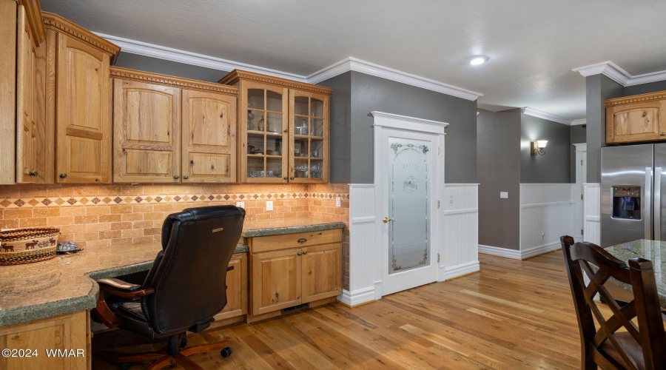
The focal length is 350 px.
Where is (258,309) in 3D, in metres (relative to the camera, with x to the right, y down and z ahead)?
(-0.67, 1.12, 3.15)

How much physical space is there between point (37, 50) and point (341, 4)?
198 cm

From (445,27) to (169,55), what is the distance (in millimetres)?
2513

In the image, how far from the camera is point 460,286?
434cm

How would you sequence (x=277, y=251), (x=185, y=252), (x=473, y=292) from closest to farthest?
(x=185, y=252) → (x=277, y=251) → (x=473, y=292)

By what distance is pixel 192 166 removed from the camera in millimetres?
3113

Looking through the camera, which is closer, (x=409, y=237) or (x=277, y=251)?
(x=277, y=251)

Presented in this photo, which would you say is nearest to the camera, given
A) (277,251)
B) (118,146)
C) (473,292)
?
(118,146)

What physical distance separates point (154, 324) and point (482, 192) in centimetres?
578

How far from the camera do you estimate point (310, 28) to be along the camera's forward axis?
9.45 ft

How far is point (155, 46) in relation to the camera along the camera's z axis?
10.5 ft

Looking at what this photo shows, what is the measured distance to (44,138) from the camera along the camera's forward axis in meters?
2.24

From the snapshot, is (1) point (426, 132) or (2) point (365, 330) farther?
(1) point (426, 132)

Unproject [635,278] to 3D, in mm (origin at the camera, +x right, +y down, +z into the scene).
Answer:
(823, 255, 956)

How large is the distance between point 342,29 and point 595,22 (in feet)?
6.56

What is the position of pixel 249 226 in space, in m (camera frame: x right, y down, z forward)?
(-0.82, 0.40, 3.42)

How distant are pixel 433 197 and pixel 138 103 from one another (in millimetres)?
3358

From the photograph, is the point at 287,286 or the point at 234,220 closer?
the point at 234,220

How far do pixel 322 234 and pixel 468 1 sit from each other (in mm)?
2351

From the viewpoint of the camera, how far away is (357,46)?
3260 millimetres

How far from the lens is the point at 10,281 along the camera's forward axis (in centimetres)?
178

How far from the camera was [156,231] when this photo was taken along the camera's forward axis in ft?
10.5

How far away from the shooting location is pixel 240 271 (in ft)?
10.1
